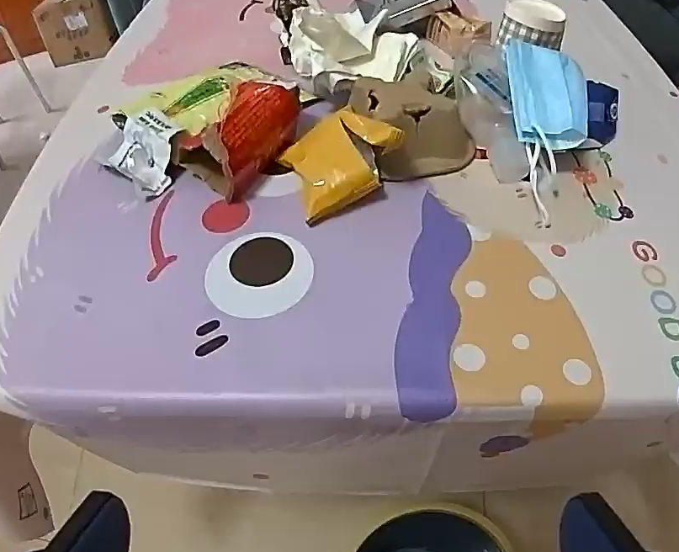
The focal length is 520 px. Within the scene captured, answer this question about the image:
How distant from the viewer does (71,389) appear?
263 mm

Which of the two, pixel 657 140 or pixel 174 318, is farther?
pixel 657 140

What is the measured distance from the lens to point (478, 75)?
359 millimetres

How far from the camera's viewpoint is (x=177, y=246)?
1.064 ft

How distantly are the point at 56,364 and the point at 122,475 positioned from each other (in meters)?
0.701

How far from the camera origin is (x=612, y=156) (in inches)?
14.75

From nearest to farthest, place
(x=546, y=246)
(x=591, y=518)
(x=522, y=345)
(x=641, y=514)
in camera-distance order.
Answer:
(x=591, y=518), (x=522, y=345), (x=546, y=246), (x=641, y=514)

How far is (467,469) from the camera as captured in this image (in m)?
0.325

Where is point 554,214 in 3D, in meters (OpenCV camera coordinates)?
(0.145, -0.046, 0.332)

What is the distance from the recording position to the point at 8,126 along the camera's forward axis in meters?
1.632

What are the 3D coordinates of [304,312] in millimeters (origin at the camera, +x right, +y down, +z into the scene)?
(-20, 20, 288)

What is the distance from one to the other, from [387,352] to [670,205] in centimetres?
26.1

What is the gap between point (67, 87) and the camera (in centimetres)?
174.1

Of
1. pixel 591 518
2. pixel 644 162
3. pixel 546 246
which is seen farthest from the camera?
pixel 644 162

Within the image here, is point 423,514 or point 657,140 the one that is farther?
point 423,514

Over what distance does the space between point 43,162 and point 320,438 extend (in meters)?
0.341

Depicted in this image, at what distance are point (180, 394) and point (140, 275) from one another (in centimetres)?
9.1

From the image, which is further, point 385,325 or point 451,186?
point 451,186

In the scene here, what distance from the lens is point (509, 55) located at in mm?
343

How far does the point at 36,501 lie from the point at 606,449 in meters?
0.482

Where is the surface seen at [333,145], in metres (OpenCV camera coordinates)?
(-0.004, -0.085, 0.332)

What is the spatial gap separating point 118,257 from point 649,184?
0.395 metres

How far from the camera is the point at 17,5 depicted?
5.900ft
